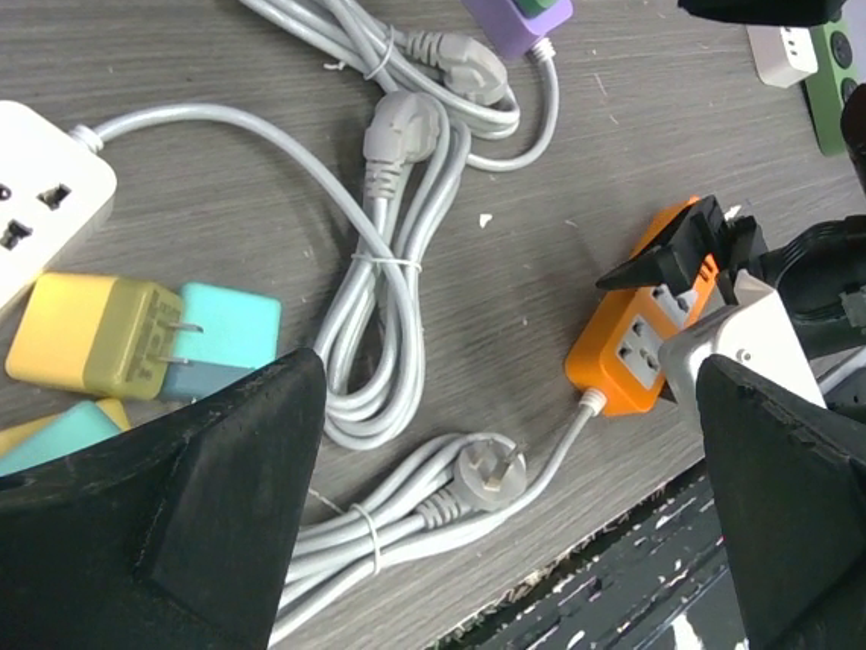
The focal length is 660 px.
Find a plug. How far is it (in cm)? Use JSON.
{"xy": [489, 468], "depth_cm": 31.2}
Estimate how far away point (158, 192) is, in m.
0.283
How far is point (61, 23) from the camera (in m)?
0.273
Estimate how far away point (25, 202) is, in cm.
22.9
